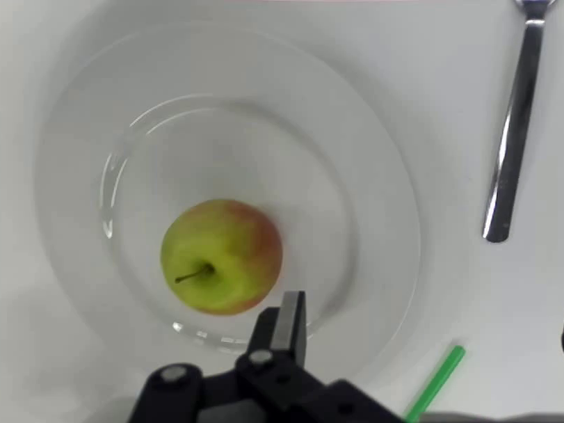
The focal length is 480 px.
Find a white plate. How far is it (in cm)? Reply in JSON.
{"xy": [202, 113], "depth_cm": 28.9}
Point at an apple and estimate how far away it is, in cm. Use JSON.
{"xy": [221, 244], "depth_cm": 27.2}
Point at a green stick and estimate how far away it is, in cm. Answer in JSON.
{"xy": [459, 352], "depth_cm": 32.3}
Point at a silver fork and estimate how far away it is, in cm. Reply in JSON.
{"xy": [508, 162], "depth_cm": 27.3}
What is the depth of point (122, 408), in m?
0.39
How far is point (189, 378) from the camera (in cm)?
10.8
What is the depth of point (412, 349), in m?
0.33
